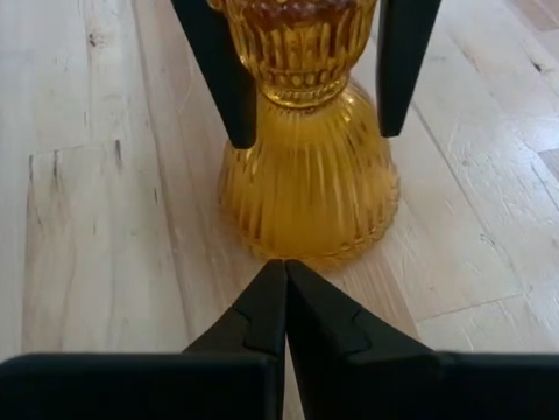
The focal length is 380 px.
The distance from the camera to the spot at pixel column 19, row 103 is 0.18 m.
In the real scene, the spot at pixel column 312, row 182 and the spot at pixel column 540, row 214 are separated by 0.11 m, point to point.
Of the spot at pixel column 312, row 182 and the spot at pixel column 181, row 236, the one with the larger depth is the spot at pixel column 181, row 236.
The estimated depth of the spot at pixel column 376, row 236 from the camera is 0.15 m.
